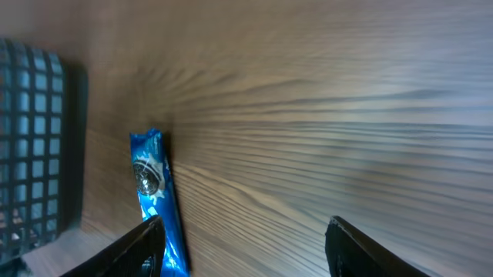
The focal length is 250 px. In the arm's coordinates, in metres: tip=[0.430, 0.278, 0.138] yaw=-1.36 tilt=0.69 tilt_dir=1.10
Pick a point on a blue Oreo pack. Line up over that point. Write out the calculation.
Blue Oreo pack: at (149, 161)
Where the gripper would land: (335, 175)
Offset right in the image ~ -0.207 m
Offset up in the image ~ 0.002 m
Image right, in the arm's axes = (cos(yaw), sin(yaw)) = (cos(-1.36), sin(-1.36)) = (0.209, -0.978)
Image up, in the arm's axes = (-sin(yaw), cos(yaw)) = (0.978, 0.209)
Move = offset right * image right + offset up * image up = -0.207 * (0.209, -0.978) + 0.002 * (0.978, 0.209) = (-0.041, 0.203) m
Target = tip + move = (0.430, 0.278) + (-0.041, 0.203) = (0.389, 0.481) m
Distance to move = sqrt((-0.041)**2 + 0.203**2) = 0.207 m
Lined up before moving (within 0.02 m)? 0.207 >= 0.02, so no
